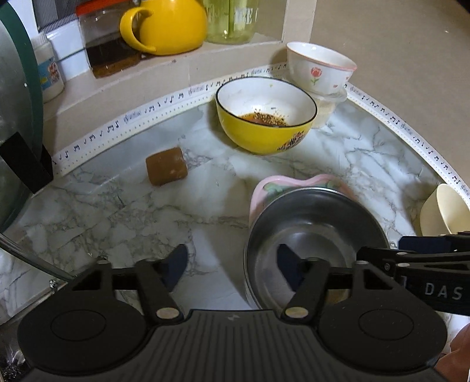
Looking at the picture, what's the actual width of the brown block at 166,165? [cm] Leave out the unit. 5.0
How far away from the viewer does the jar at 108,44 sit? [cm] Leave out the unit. 17.3
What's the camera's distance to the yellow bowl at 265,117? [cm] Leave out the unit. 31.7
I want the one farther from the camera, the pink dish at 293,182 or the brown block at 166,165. brown block
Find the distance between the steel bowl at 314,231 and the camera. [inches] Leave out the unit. 7.2
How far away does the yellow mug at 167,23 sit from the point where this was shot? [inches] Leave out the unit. 7.4
